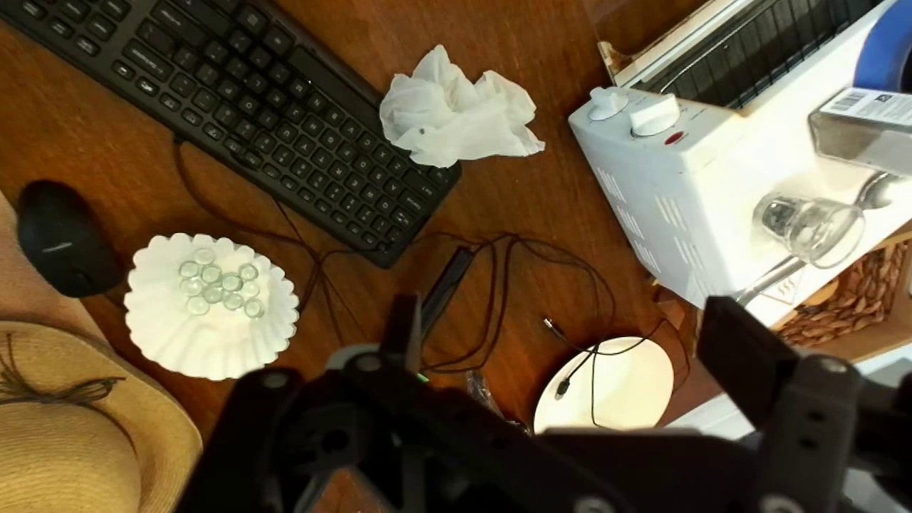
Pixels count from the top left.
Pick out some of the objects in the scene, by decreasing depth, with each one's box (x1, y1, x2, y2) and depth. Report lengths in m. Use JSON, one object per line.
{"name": "brown wicker basket", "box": [778, 242, 909, 347], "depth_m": 0.785}
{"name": "white plate", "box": [534, 337, 674, 434], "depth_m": 0.758}
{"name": "clear glass bead", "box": [244, 299, 265, 319], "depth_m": 0.540}
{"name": "white scalloped bowl", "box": [124, 233, 299, 380], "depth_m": 0.530}
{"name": "clear glass bead", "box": [221, 273, 244, 292], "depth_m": 0.521}
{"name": "clear glass bead", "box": [187, 296, 210, 316], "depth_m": 0.520}
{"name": "clear glass bead", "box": [202, 284, 225, 304], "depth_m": 0.519}
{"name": "clear glass bead", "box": [180, 277, 205, 296], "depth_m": 0.511}
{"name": "clear glass bead", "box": [200, 264, 222, 284], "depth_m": 0.510}
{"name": "clear glass bead", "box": [179, 261, 202, 278], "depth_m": 0.496}
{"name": "crumpled white tissue", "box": [379, 45, 545, 167], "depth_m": 0.488}
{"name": "clear glass bead", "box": [193, 247, 216, 265], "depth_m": 0.479}
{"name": "straw hat", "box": [0, 321, 202, 513], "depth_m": 0.470}
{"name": "black keyboard", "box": [0, 0, 461, 268], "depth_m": 0.446}
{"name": "black computer mouse", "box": [17, 181, 124, 297], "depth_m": 0.437}
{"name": "clear drinking glass", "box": [754, 192, 864, 269], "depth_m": 0.390}

